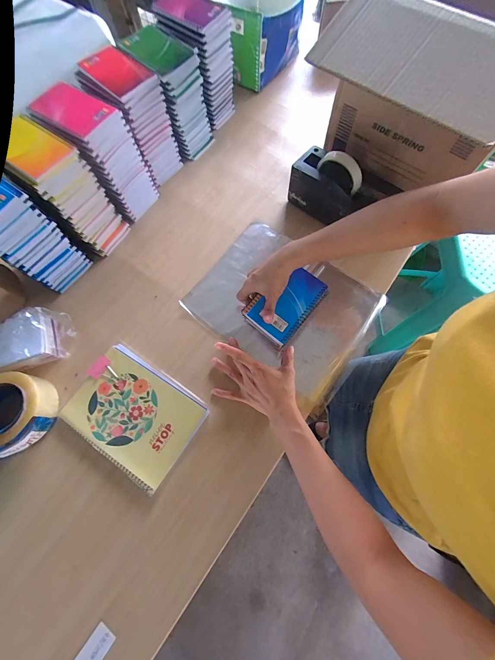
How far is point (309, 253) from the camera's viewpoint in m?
0.43

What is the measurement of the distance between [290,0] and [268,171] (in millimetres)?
536

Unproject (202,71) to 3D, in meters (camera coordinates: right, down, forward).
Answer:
(-0.101, -0.575, 0.608)

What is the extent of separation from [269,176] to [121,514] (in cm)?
77.6

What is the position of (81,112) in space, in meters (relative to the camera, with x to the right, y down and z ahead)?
(-0.295, -0.385, 0.484)

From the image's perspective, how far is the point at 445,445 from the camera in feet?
0.65

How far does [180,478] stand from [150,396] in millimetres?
150

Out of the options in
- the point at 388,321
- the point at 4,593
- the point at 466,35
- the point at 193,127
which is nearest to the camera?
the point at 466,35

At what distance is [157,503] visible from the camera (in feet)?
1.50

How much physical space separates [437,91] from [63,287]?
70.3 cm

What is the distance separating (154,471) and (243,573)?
1.16 metres

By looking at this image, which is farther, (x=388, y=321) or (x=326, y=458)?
(x=388, y=321)

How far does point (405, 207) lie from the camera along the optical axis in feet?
1.14

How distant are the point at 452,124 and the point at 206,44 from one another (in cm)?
53.9

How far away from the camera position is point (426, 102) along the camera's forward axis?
346 millimetres

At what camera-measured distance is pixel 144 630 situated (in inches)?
15.92

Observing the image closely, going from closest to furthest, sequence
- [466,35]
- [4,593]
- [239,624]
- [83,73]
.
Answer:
[466,35]
[4,593]
[83,73]
[239,624]

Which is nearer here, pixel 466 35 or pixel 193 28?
pixel 466 35

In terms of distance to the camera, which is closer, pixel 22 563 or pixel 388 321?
pixel 22 563

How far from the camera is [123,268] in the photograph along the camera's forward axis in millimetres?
605

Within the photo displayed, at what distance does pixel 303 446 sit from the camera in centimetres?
39.5

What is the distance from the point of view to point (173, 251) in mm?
606

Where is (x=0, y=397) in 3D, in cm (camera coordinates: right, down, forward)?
(-44.4, 12.1, 49.0)
